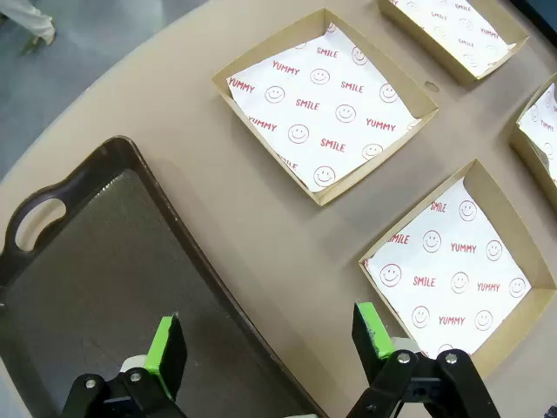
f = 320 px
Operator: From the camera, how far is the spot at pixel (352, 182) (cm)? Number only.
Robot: 24.8
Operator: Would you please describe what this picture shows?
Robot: A black gripper with bright green parts is above a light-coloured table holding a dark tray with a handle and several open cardboard boxes lined with printed white paper.
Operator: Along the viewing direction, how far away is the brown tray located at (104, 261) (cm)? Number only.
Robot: 25.7
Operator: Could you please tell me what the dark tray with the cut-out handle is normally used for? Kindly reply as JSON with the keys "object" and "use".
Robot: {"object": "dark tray with a cut-out handle", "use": "carrying or serving food and other items"}
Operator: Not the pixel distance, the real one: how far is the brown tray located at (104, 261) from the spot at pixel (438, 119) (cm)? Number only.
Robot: 33.2
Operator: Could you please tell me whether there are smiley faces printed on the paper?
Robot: Yes, there are smiley faces.
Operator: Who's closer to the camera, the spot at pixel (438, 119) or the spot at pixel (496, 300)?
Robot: spot at pixel (496, 300)
